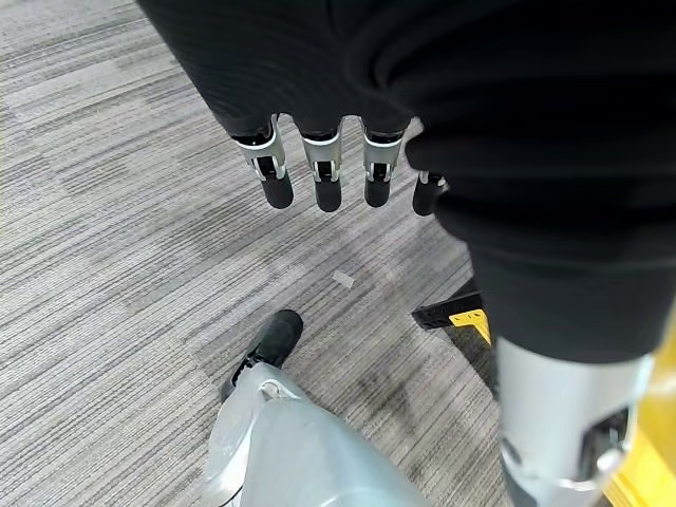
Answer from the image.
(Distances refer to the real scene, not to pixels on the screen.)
the spot at pixel 190,467 distance from the spot at pixel 136,27: 83.7 cm.
camera depth of the spot at pixel 190,467: 51.4 cm.
range to the spot at pixel 409,492: 16.3 cm.
the spot at pixel 604,467 camera distance: 6.7 cm.
the spot at pixel 530,418 camera range: 7.0 cm.
the spot at pixel 604,467 → the spot at pixel 115,307 length: 63.6 cm.
the spot at pixel 136,27 depth: 67.0 cm.
distance camera to the spot at pixel 657,306: 5.2 cm.
